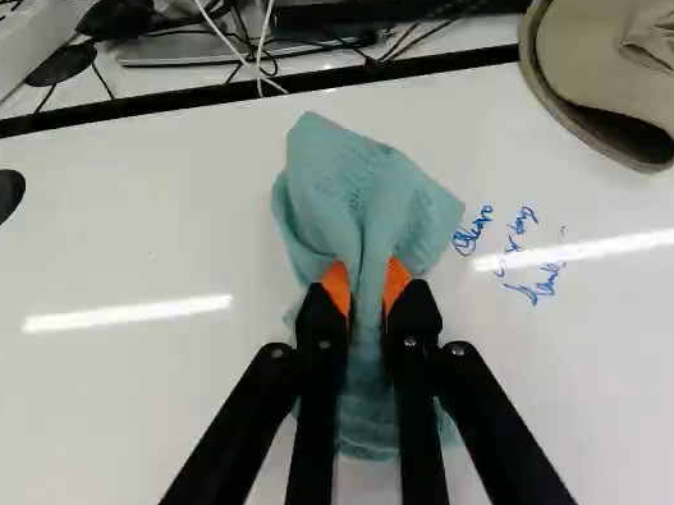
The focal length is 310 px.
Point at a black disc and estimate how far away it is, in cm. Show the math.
Location: (69, 60)
Opposite edges: (26, 82), (94, 48)
Size in the image = sqrt((94 - 26)^2 + (82 - 48)^2) = 76 px
True size: about 8.8 cm
Depth = focal length * true size / size in the image = 310 * 8.8 / 76 = 35.9 cm
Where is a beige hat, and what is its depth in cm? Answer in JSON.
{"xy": [622, 58], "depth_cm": 29.7}
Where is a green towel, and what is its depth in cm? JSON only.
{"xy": [354, 203], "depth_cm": 16.1}
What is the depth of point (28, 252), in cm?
23.5
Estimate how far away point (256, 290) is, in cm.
21.1
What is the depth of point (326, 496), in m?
0.079
